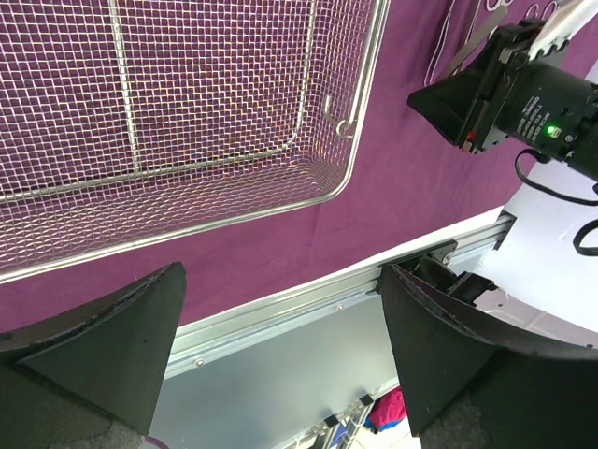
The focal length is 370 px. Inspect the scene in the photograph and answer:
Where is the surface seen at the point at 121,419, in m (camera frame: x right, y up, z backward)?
(-0.046, -0.050, -0.095)

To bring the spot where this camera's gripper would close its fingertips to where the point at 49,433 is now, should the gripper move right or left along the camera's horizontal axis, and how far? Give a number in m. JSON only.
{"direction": "left", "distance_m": 0.043}

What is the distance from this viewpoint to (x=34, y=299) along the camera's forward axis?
0.305m

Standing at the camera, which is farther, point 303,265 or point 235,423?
point 235,423

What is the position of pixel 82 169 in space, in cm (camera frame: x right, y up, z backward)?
(-15.7, 4.3, -26.7)

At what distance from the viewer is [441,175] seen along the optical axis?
0.547m

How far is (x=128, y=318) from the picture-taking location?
0.323 ft

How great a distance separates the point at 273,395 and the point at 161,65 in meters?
0.576

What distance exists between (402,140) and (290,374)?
437mm

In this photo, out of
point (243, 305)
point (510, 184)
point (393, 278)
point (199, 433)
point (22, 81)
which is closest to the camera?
point (393, 278)

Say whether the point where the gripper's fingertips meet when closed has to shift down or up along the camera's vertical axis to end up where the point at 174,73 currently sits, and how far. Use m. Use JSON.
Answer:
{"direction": "up", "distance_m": 0.130}

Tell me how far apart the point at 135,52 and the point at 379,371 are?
87.0 centimetres

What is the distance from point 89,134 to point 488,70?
30.4 centimetres

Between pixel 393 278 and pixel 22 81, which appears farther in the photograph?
pixel 22 81

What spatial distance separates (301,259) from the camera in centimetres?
47.5

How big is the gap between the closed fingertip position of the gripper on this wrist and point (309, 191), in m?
0.192

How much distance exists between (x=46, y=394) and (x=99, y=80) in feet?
0.773

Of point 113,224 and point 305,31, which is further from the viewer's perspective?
point 305,31

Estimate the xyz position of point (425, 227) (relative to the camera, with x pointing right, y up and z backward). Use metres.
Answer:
(0.215, 0.002, -0.614)

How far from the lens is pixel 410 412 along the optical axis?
0.366 ft

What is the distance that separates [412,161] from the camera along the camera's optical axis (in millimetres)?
488

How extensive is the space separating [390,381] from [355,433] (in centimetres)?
18.5

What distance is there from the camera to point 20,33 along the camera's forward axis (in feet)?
0.686

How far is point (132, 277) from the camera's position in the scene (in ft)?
1.136

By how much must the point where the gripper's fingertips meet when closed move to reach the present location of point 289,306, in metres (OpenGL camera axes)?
(-0.006, -0.093, -0.374)

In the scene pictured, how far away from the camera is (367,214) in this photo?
50.0 cm

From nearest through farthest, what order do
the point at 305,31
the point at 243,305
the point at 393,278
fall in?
the point at 393,278, the point at 305,31, the point at 243,305
